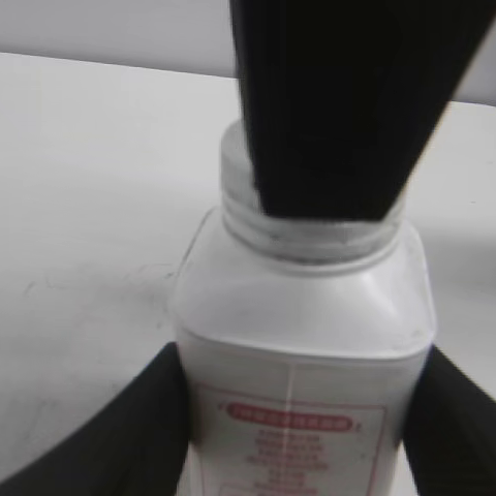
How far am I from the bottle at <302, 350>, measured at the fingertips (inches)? 1.1 inches, roughly.
